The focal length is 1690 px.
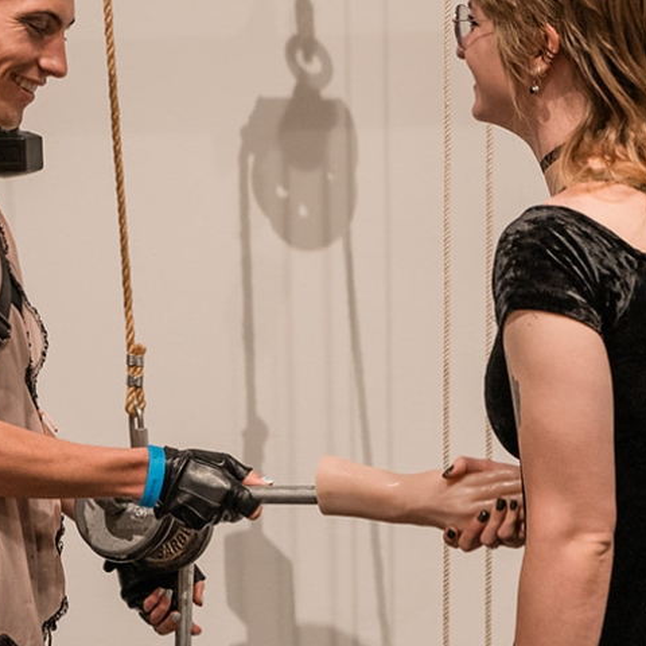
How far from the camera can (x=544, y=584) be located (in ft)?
5.51

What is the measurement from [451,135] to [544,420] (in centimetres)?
133

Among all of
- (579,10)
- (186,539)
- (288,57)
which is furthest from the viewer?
(288,57)

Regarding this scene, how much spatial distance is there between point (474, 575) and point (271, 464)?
0.41 meters

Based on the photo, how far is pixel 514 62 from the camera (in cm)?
184

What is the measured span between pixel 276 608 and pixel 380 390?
0.43m

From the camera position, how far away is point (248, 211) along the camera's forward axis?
9.68ft

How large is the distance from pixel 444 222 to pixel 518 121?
967mm

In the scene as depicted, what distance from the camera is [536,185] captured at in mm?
2953

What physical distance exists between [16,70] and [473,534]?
31.8 inches

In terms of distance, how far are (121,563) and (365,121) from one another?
103 centimetres

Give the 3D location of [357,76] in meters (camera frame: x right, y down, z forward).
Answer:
(0.06, -0.43, 2.93)

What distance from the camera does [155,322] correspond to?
2975 mm

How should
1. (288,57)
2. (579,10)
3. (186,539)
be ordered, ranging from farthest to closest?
1. (288,57)
2. (186,539)
3. (579,10)

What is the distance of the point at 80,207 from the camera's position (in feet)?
9.71

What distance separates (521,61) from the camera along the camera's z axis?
6.02 feet

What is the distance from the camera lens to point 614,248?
1702 millimetres

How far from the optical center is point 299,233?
9.69 feet

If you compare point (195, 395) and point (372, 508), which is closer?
point (372, 508)

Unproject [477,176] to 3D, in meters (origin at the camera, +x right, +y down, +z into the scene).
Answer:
(0.27, -0.25, 2.94)

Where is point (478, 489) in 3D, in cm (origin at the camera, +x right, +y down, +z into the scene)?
(18, 20, 201)

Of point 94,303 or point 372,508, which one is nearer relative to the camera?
point 372,508

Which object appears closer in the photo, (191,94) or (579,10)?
(579,10)
